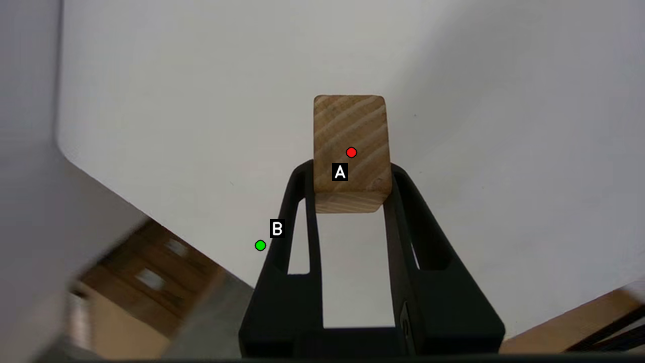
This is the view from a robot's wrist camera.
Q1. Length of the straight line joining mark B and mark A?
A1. Looks like 335 millimeters.

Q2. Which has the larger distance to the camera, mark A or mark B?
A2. Mark B, by depth.

